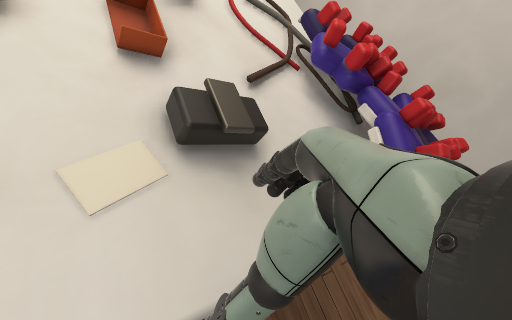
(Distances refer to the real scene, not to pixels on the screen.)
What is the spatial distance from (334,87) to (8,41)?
0.744 meters

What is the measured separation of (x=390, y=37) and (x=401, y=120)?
1182 millimetres

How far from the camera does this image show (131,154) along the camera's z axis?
0.910ft

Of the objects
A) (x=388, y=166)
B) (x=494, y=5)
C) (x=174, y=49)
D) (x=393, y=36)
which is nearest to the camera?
(x=388, y=166)

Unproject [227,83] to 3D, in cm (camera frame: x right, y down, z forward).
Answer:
(-4.2, -11.2, 35.8)

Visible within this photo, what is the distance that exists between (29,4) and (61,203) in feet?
0.932

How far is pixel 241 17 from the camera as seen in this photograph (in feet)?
2.115

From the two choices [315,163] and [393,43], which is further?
[393,43]

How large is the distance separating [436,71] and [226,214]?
145.7 centimetres

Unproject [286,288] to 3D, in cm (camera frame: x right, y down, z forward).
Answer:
(1.2, 5.0, 9.5)

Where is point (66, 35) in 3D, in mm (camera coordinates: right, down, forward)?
(-249, -164, 320)

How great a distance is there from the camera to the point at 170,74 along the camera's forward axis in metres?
0.389

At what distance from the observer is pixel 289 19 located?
0.868 metres

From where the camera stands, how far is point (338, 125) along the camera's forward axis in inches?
25.23

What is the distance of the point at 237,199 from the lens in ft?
1.076

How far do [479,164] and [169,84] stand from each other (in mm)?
1426

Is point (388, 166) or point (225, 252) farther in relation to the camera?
point (225, 252)

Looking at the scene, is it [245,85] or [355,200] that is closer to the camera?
[355,200]

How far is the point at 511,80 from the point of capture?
1.059 meters

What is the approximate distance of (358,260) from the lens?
0.068 metres

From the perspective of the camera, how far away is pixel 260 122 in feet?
1.218

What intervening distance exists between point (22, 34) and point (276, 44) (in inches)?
22.54

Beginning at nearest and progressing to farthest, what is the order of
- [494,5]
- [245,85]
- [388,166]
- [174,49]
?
[388,166] → [174,49] → [245,85] → [494,5]
